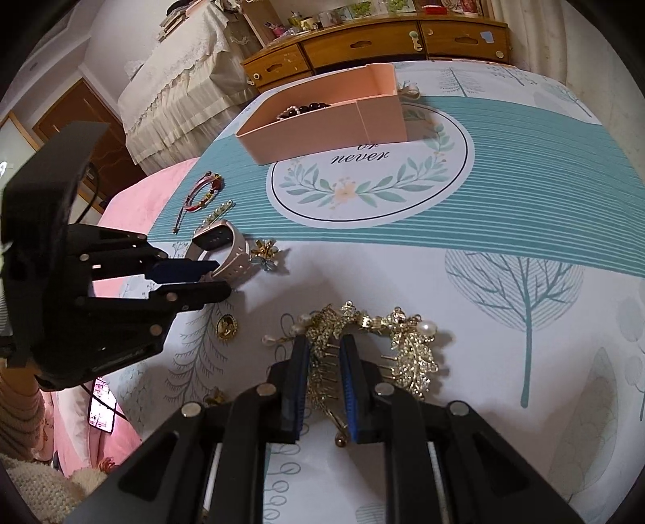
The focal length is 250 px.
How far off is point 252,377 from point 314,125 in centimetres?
21.4

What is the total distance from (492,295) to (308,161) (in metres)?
0.198

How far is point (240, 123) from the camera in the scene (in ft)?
1.258

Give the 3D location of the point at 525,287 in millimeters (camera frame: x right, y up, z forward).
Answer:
(113, -5, 104)

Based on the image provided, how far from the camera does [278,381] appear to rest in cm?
8.4

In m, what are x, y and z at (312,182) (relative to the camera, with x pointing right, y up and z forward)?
(-0.010, 0.084, 0.205)

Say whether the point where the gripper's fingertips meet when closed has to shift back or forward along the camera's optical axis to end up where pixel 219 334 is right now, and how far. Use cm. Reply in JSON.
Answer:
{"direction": "forward", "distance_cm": 3.3}

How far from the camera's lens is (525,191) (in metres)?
0.126

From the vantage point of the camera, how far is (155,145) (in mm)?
1367

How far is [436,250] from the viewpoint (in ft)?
0.445

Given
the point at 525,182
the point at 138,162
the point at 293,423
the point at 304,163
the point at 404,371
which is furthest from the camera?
the point at 138,162

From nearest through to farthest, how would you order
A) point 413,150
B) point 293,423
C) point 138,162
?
point 293,423, point 413,150, point 138,162

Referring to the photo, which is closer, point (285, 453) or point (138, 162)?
point (285, 453)

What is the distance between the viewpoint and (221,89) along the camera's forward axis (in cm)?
90.2

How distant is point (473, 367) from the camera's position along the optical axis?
0.100 metres

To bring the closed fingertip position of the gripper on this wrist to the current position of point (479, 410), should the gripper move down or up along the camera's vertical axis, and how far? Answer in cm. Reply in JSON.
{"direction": "down", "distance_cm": 2.7}

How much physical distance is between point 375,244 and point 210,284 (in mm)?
116

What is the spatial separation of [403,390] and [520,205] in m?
0.147

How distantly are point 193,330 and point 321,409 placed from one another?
0.125 metres

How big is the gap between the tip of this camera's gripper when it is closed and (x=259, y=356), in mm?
47

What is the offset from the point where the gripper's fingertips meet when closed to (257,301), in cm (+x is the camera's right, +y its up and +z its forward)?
(-4.7, 2.0, 3.8)

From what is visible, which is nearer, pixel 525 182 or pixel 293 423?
pixel 293 423

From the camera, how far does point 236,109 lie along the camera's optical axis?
3.361ft

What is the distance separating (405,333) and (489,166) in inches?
5.86

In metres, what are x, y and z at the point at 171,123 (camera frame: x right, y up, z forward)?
(-0.991, 1.008, 1.145)

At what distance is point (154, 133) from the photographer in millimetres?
1256

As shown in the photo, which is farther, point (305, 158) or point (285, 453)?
point (305, 158)
